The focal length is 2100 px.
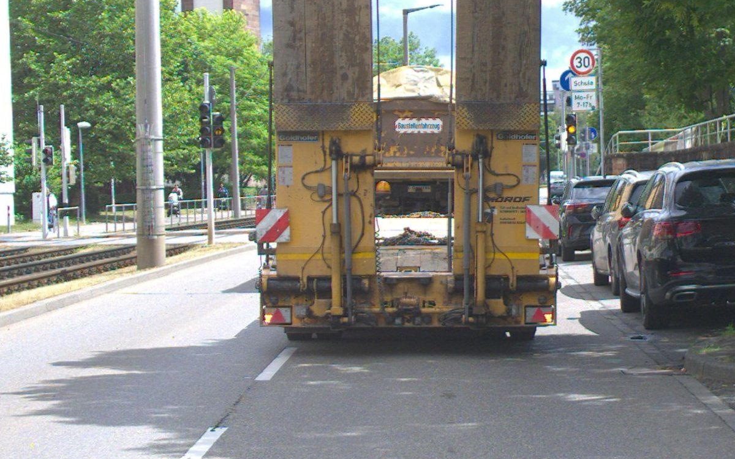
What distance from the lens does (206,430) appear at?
13005 mm

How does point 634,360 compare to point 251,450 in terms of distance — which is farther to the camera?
point 634,360

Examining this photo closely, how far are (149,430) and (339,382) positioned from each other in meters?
3.21

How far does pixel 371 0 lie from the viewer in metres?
17.1

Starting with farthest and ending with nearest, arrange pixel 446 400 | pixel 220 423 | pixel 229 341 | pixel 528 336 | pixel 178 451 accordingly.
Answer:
pixel 229 341
pixel 528 336
pixel 446 400
pixel 220 423
pixel 178 451

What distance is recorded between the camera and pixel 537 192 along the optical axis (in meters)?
17.3

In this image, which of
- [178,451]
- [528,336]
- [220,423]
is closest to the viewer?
[178,451]

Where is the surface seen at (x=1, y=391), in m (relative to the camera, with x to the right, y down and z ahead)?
(-2.68, 1.18, 15.45)

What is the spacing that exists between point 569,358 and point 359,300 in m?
1.85

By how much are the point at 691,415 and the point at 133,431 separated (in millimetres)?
3608

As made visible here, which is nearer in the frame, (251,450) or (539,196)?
(251,450)

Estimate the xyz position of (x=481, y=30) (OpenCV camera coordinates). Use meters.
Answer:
(0.94, -1.62, 17.23)

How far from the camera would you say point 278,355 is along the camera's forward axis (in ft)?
60.0

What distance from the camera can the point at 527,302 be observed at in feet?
57.5

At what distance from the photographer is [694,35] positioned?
55.0ft

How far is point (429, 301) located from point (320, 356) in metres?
1.34

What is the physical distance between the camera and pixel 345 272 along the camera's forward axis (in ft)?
57.1

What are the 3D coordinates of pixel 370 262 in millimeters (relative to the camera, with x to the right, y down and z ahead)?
(25, 269, 17381)

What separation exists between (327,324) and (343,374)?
831 millimetres

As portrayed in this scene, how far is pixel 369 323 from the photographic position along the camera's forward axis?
17.4 m

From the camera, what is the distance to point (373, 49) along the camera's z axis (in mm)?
17142

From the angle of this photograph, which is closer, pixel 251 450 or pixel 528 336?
pixel 251 450

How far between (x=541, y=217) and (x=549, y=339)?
86.0 inches
